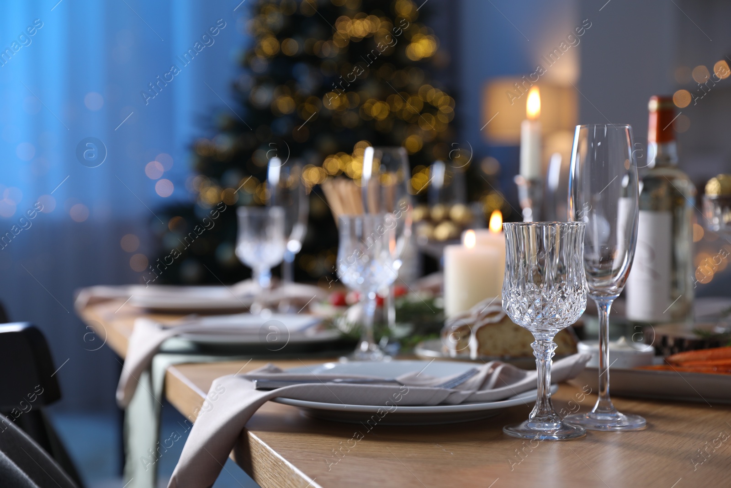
What is the maximum extent of the wine bottle?
[A] 13.8 centimeters
[B] 26.0 centimeters
[B] 26.0 centimeters
What size is the empty wine glass at <606, 242> along its longest edge?
[A] 17.7 centimeters
[B] 27.8 centimeters
[B] 27.8 centimeters
4 centimeters wide hole, the wine bottle pass or not
[A] Yes
[B] No
[B] No
Nearer to camera: the empty wine glass at <606, 242>, or the beige linen napkin at <207, 325>?
[A] the beige linen napkin
[B] the empty wine glass
[B] the empty wine glass
